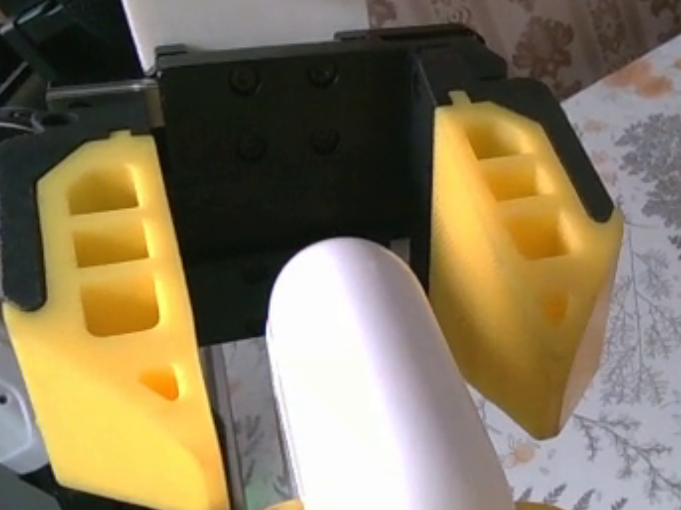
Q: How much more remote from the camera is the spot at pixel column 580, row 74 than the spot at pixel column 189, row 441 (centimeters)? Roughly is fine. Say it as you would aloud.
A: Sixty-nine centimetres
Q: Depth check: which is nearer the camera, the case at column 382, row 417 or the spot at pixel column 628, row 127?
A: The case at column 382, row 417
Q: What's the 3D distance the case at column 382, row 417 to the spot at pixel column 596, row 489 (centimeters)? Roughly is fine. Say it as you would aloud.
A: Forty centimetres
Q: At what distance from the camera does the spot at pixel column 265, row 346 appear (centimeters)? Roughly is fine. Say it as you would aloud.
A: Sixty-eight centimetres
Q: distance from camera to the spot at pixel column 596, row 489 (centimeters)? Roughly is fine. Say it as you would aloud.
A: Forty-four centimetres
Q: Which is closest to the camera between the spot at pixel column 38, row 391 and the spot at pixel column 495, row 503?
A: The spot at pixel column 495, row 503
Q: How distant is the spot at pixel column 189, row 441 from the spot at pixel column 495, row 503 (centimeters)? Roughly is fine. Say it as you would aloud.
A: Five centimetres
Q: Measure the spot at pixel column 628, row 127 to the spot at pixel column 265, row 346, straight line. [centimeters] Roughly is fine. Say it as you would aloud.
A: Thirty-seven centimetres
